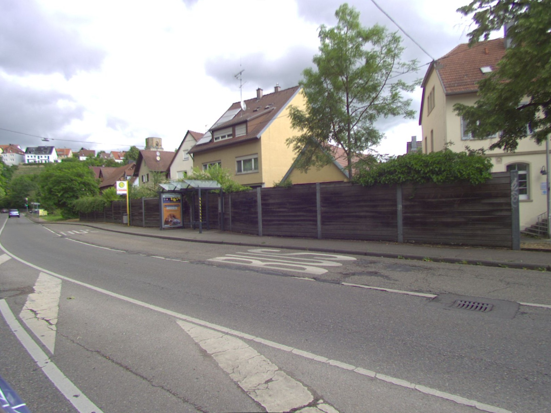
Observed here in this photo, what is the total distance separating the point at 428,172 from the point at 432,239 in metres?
1.98

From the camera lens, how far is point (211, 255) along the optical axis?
11.0 m

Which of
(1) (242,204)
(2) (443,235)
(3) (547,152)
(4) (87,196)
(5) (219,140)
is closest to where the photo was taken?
(2) (443,235)

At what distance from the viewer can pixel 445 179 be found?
1021cm

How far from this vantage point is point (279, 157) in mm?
29838

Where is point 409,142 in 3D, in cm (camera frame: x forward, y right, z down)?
(4979, 1918, -892)

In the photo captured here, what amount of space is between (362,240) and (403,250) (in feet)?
7.71

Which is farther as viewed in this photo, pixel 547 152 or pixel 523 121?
pixel 547 152

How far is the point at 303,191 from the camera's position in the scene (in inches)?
533

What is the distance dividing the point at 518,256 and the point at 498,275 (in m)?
1.71

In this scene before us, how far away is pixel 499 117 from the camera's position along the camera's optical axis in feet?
35.8

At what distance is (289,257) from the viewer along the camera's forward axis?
9953 mm

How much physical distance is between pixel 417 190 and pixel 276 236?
231 inches

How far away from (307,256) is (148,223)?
1691 cm

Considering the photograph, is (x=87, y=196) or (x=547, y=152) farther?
(x=87, y=196)

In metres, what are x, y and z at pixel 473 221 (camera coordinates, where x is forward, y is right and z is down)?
(9.98, 5.62, 0.41)

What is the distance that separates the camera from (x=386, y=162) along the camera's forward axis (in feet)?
41.1

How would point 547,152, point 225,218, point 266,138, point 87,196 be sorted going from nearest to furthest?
point 225,218, point 547,152, point 266,138, point 87,196

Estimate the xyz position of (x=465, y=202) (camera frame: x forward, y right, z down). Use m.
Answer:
(10.11, 5.46, -0.11)

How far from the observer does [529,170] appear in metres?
20.6

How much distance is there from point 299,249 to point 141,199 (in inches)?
657

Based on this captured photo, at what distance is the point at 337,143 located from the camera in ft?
43.1

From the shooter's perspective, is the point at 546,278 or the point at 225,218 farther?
the point at 225,218
